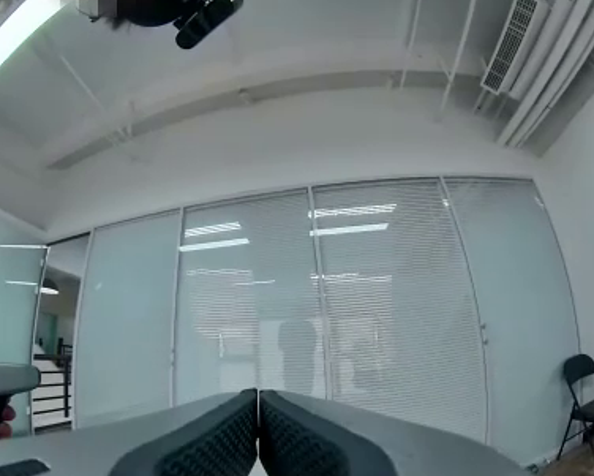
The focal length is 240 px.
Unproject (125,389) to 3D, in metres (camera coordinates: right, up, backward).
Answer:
(-1.216, -1.083, -1.225)

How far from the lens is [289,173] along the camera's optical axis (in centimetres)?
186.4

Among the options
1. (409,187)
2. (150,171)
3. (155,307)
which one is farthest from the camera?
(150,171)

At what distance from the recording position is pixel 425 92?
2182 mm

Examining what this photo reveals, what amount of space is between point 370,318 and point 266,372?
2.363ft

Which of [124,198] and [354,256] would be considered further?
[124,198]

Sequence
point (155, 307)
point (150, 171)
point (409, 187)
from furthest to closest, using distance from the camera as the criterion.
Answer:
point (150, 171)
point (409, 187)
point (155, 307)

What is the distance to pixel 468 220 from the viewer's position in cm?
160.9

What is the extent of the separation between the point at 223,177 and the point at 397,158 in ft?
4.586

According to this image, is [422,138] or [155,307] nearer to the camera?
[155,307]

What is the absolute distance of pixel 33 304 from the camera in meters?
1.548

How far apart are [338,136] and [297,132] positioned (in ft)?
1.152

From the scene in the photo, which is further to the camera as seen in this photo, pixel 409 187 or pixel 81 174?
pixel 81 174

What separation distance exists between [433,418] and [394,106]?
2.458 m

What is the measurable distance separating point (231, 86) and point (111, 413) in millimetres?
2862

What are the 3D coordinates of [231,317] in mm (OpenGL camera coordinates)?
(-421, -513, -1448)

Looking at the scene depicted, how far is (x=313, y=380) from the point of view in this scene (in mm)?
1275

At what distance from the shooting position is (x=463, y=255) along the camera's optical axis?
1.512 meters

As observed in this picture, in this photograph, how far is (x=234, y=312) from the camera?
1.460 meters

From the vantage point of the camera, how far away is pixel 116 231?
177.9cm

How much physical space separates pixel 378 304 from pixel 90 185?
3.041 meters

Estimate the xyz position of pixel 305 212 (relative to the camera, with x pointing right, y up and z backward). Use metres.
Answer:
(0.064, 0.182, -1.733)

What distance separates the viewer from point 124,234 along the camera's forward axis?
5.772 ft
